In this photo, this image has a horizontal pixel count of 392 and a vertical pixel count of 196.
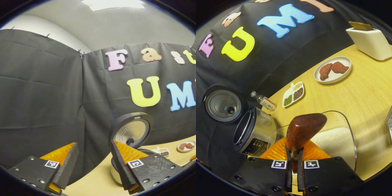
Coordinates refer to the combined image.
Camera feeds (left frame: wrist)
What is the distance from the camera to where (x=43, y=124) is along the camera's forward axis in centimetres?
55.2

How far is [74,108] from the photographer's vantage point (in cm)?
88.6

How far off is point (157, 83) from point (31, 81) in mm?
1162

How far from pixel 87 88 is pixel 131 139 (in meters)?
0.82

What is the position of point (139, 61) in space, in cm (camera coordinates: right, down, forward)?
(48.9, -48.0, 85.2)

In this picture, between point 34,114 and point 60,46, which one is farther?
point 60,46

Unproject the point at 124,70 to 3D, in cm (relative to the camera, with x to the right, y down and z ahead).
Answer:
(30.1, -35.9, 91.1)

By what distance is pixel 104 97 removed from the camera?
95.6 centimetres

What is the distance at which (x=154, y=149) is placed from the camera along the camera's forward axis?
0.45 metres

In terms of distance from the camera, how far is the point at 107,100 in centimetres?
94.5

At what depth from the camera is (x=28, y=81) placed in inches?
19.68

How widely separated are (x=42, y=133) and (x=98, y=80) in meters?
0.86

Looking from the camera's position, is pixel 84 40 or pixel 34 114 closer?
pixel 34 114

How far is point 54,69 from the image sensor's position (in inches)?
29.29

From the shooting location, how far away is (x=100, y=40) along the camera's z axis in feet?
7.02

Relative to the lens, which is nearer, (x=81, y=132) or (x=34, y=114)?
(x=34, y=114)

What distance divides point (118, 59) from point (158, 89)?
615mm

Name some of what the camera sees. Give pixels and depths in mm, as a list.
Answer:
- open cooker [130,130]: 364 mm
